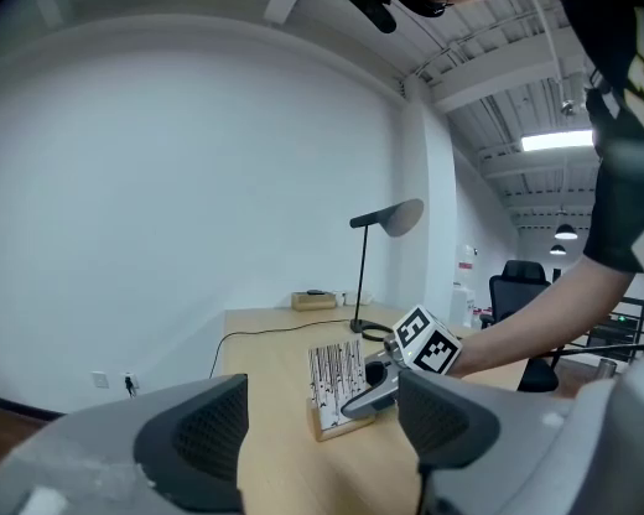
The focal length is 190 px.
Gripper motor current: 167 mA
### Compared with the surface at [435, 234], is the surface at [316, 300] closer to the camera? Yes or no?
Yes

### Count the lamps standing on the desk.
There is one lamp standing on the desk.

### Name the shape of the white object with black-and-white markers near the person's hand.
A cube

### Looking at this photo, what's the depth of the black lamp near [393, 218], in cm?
60.3 cm

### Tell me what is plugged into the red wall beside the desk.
The wall beside the desk is white, not red, and a black plug is in its outlet.

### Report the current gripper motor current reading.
167 mA

